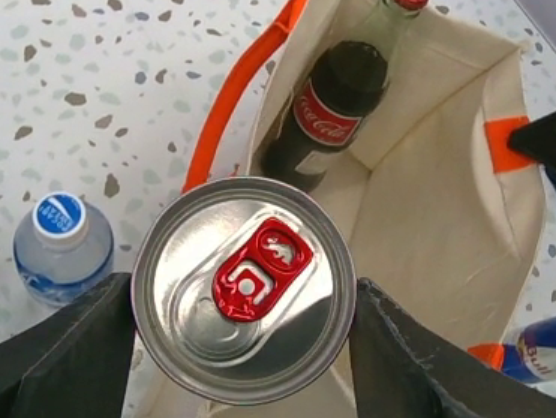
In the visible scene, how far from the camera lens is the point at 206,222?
135 millimetres

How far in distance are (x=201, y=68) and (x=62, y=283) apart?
34.5 centimetres

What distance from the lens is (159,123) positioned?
0.60 meters

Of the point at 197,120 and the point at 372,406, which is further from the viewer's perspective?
the point at 197,120

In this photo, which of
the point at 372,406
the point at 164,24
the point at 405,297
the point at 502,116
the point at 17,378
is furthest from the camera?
the point at 164,24

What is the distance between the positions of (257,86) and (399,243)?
245 mm

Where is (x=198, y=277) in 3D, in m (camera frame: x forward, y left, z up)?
(0.131, 0.018, -0.015)

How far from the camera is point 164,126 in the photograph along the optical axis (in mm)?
601

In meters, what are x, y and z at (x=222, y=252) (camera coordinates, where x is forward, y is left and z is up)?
(0.134, 0.013, -0.010)

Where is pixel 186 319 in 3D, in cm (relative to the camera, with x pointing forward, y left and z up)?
(12.8, 2.0, -2.4)

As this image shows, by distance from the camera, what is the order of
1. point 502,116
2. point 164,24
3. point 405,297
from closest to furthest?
point 502,116
point 405,297
point 164,24

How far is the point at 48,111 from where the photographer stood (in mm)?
574

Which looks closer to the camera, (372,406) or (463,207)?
(372,406)

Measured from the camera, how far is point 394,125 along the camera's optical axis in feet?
1.76

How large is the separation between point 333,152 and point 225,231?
0.38m

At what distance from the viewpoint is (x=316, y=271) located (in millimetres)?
136

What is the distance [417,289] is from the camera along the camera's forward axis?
47.3 cm

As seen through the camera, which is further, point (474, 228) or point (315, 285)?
point (474, 228)

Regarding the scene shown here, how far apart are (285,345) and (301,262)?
1.9 cm

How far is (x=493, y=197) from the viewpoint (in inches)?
16.17

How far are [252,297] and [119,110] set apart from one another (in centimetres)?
50.3

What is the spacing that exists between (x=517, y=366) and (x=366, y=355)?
48.6cm

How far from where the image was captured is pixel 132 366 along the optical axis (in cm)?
50.9
